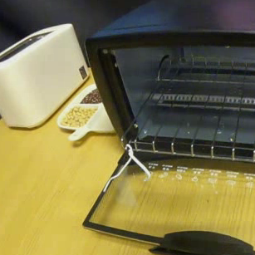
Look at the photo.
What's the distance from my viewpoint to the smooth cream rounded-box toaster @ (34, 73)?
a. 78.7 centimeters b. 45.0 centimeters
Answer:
b.
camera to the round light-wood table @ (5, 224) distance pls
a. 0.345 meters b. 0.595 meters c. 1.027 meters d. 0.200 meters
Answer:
a.
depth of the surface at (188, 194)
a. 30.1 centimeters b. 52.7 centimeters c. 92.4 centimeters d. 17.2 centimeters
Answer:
a.
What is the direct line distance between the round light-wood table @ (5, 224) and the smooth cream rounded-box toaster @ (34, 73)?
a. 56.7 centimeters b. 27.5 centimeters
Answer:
b.
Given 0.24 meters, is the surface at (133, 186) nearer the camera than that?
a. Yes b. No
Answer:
b.
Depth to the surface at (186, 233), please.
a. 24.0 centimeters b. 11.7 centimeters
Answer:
a.
